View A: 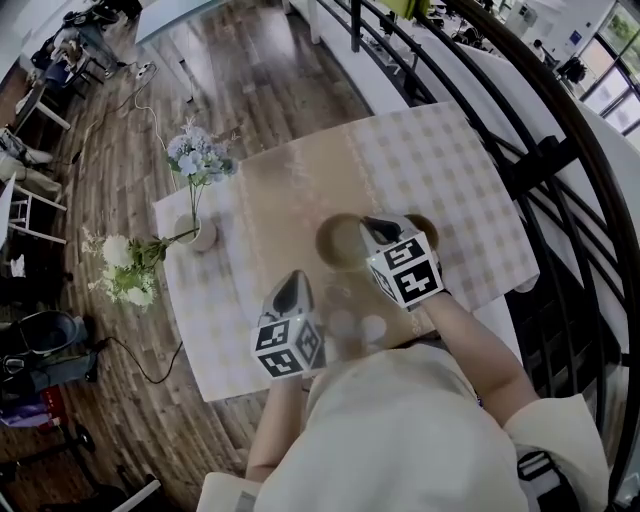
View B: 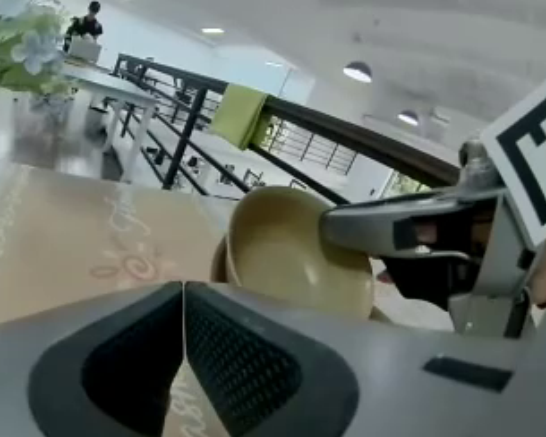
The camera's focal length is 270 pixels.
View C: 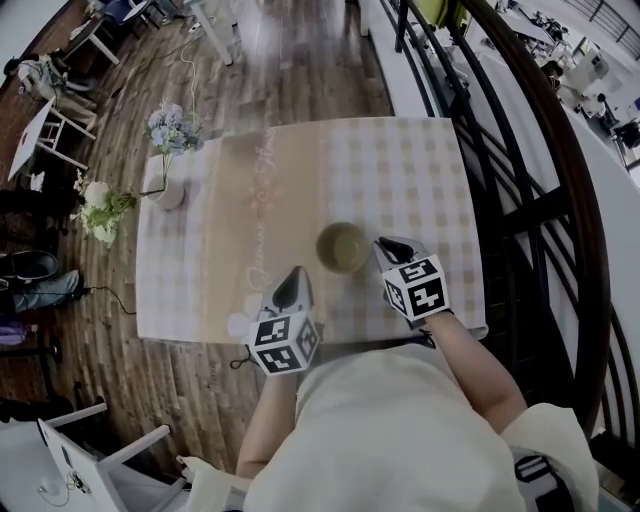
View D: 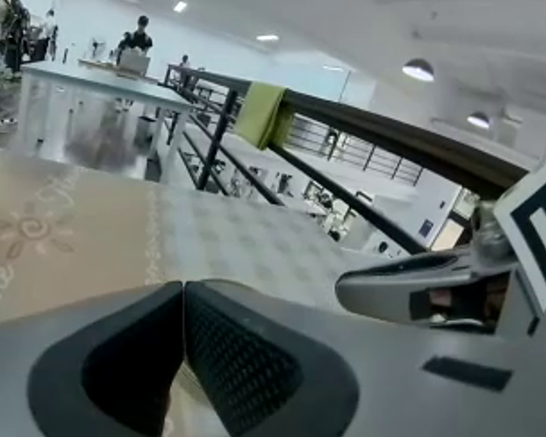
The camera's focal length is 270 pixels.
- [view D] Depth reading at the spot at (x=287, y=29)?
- Approximately 311.1 centimeters.
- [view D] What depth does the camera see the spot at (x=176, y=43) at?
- Approximately 369.2 centimeters.
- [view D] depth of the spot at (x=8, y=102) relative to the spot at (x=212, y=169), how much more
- Approximately 27.9 centimeters.
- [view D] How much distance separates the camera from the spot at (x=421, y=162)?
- Approximately 54.0 centimeters.
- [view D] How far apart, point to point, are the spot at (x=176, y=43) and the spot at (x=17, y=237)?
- Approximately 470.9 centimeters.
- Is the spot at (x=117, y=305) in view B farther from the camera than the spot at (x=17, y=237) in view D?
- No.
